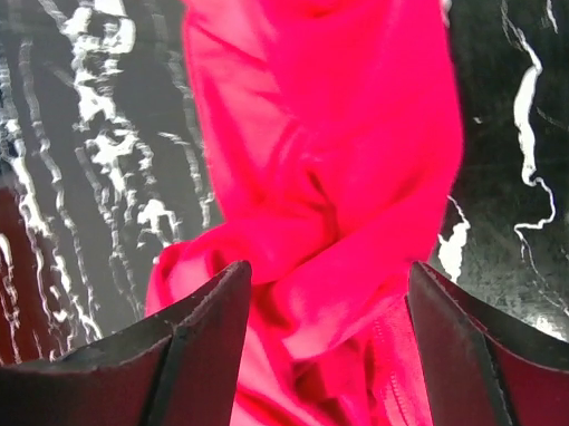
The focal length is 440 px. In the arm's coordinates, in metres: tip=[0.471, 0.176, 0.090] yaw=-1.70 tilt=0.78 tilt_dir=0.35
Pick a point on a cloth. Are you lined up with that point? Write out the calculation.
Cloth: pixel (320, 68)
Where the gripper would land, going straight down: (363, 247)
Gap right in the image ≈ -0.018 m
Gap up in the image ≈ 0.071 m
Image right, in the arm's axes = (cos(yaw), sin(yaw)) = (cos(-1.70), sin(-1.70)) = (-0.129, -0.992)
Image up, in the arm's axes = (-sin(yaw), cos(yaw)) = (0.992, -0.129)
Move = gap right * image right + gap up * image up = -0.018 * (-0.129, -0.992) + 0.071 * (0.992, -0.129) = (0.073, 0.009) m
Goal = tip + move = (0.471, 0.176) + (0.073, 0.009) = (0.544, 0.185) m
Length of the move = sqrt(0.073^2 + 0.009^2) = 0.074 m
Lined up (within 0.02 m)? 0.074 >= 0.02, so no
